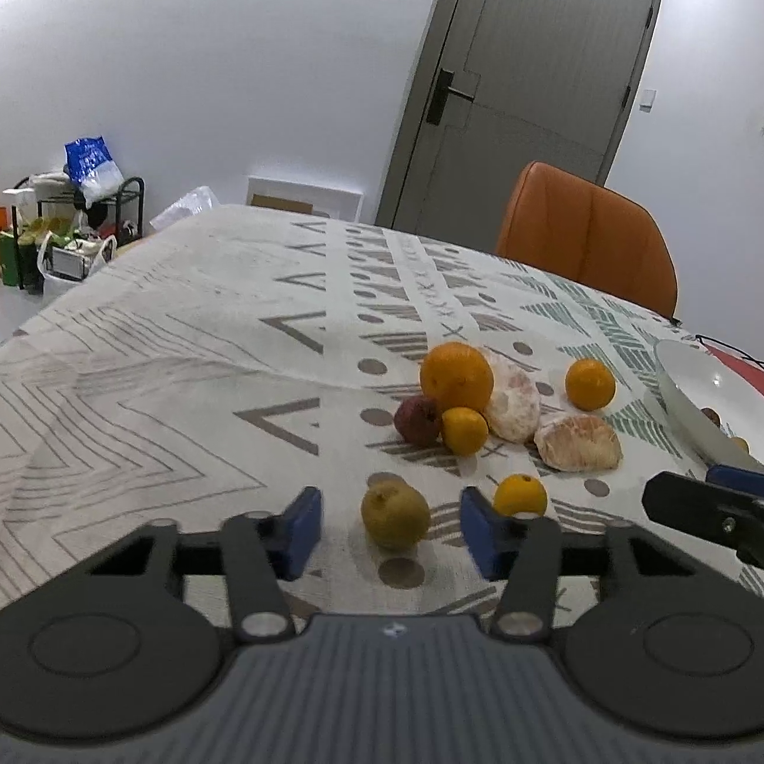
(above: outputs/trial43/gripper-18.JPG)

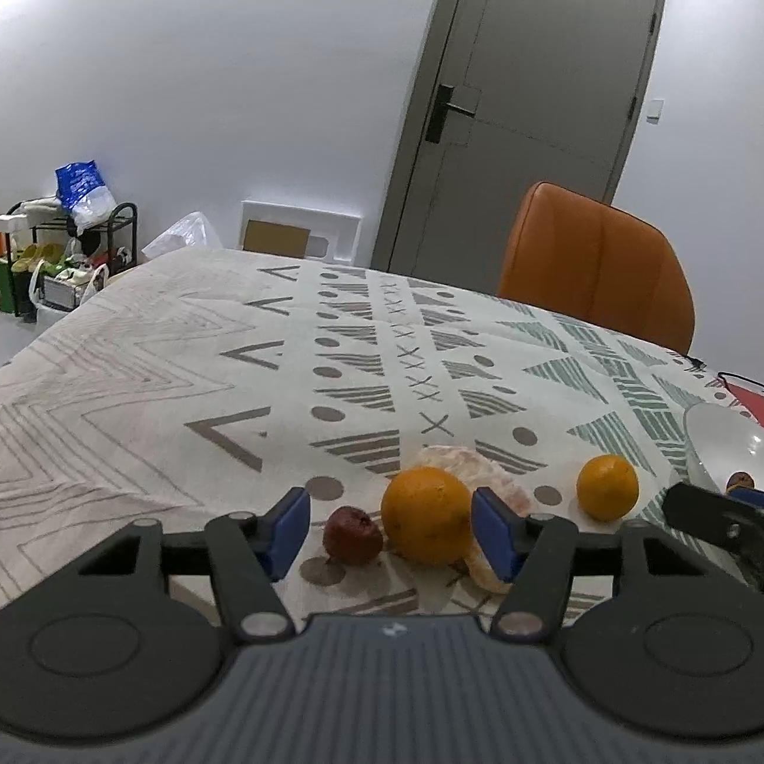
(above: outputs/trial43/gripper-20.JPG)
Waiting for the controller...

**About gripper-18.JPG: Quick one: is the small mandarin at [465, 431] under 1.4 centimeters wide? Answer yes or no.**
no

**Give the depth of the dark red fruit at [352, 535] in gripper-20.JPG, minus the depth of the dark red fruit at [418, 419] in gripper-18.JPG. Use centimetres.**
-5 centimeters

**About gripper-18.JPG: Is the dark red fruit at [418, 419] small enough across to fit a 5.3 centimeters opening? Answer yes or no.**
yes

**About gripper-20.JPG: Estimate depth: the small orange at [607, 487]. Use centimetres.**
22 centimeters

